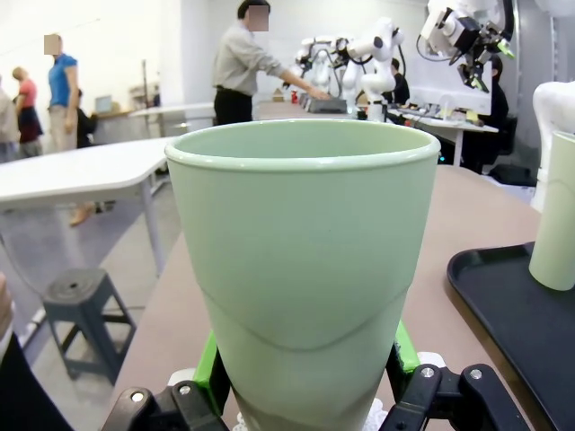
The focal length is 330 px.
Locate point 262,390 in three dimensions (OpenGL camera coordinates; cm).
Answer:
(-0.7, -5.2, -9.1)

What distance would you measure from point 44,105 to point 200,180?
563.0cm

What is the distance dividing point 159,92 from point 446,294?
12.534ft

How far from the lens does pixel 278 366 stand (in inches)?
3.26

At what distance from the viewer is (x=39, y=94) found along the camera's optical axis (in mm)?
3784

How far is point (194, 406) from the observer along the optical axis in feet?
0.278

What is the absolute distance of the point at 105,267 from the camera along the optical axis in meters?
1.973

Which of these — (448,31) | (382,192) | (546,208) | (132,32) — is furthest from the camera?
(132,32)

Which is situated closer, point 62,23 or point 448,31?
point 448,31

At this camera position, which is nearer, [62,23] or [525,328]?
[525,328]

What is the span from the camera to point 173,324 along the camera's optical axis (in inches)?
10.22

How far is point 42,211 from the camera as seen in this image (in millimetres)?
2996

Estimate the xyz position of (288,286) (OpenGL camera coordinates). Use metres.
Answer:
(0.001, -0.014, -0.068)

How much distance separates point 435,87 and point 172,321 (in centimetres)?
221.8

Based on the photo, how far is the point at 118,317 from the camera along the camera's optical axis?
1.314 metres

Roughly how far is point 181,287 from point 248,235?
0.270 m

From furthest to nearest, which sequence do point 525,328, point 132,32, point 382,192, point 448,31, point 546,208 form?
point 132,32, point 448,31, point 546,208, point 525,328, point 382,192

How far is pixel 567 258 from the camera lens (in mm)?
244

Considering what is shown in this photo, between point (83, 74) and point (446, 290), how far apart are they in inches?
207.32

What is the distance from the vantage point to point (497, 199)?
508 mm

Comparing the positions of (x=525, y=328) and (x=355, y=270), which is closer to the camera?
(x=355, y=270)

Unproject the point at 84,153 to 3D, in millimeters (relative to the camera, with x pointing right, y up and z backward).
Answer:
(-775, 260, -1075)

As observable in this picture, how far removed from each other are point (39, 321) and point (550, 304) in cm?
203.1
